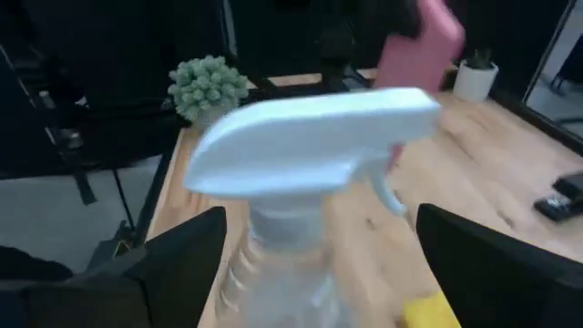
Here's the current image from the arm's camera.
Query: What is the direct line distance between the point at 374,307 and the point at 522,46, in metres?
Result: 1.807 metres
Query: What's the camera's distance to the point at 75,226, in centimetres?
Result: 143.1 centimetres
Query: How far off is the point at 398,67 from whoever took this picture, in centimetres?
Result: 20.0 centimetres
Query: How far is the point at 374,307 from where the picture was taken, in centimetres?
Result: 31.6 centimetres
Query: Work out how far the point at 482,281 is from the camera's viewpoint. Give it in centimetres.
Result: 7.5 centimetres
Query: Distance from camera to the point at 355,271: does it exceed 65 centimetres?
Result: no
